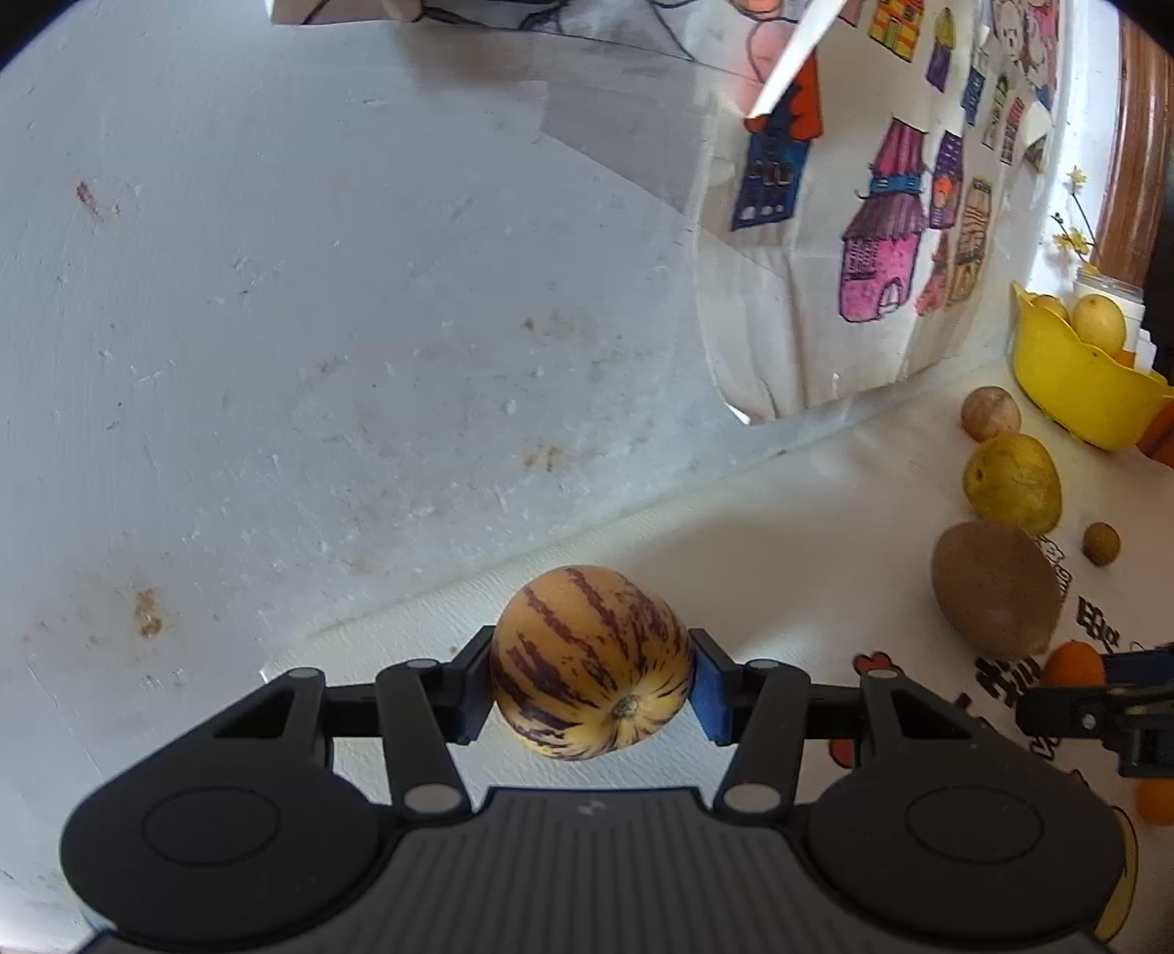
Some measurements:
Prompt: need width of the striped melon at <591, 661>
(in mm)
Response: approx. 46 millimeters

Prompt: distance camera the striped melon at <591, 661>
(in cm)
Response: approx. 11.1 centimeters

